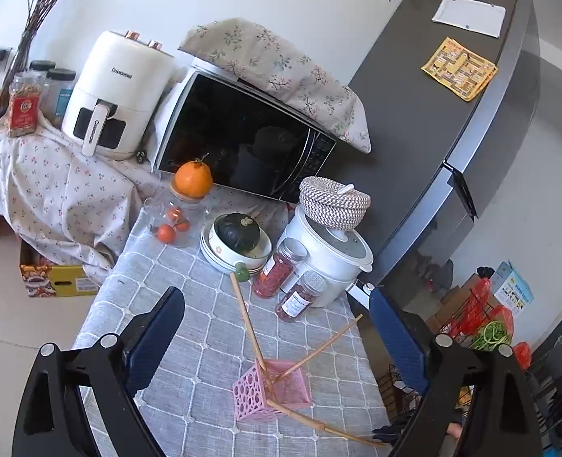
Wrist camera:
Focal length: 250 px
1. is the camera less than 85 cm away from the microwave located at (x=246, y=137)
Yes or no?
yes
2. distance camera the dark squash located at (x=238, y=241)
About 54.2 cm from the camera.
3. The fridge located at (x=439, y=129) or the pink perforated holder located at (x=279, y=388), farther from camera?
Looks like the fridge.
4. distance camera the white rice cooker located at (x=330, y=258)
It's roughly 52.6 cm from the lens.
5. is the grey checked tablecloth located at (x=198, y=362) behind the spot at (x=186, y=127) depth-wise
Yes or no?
no
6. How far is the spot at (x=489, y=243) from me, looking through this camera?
It's 199.5 cm away.
